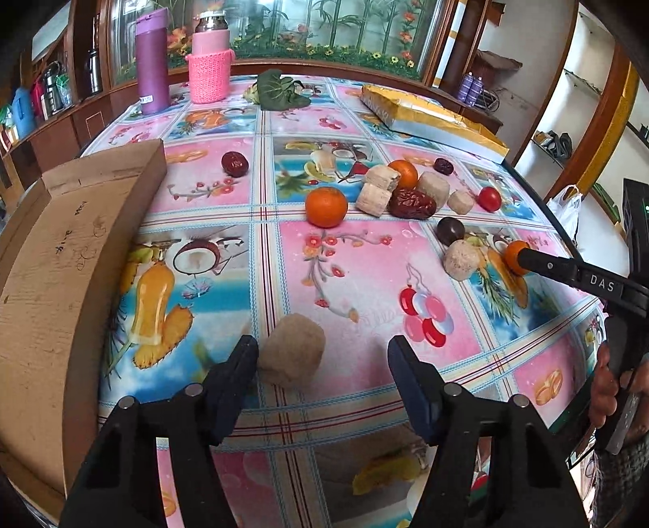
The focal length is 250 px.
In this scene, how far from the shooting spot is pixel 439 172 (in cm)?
28.5

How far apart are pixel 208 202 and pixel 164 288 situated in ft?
0.280

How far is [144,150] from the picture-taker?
0.572 ft

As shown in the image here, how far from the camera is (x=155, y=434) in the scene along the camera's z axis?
55 millimetres

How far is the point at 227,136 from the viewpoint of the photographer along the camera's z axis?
0.839 feet

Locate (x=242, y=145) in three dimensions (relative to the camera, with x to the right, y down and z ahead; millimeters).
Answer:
(-91, -144, 244)

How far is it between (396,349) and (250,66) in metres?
1.327

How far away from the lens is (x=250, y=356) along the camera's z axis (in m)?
0.103

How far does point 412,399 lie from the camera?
0.258 feet

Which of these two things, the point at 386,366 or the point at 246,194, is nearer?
the point at 386,366

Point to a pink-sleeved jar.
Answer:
[210, 61]

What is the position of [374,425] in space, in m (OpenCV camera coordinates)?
(0.026, 0.077, 0.108)

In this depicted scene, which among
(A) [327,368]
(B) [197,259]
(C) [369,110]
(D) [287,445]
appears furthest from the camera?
(C) [369,110]

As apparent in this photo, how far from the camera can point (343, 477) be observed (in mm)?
90

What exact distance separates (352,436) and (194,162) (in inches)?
10.71

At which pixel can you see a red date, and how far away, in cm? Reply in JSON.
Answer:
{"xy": [412, 203], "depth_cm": 19.2}

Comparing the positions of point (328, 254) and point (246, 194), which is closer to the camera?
point (328, 254)

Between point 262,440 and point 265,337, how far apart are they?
0.056 meters

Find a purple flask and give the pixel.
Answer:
(152, 61)

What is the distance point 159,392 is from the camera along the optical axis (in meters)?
0.099

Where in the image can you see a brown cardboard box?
(53,260)
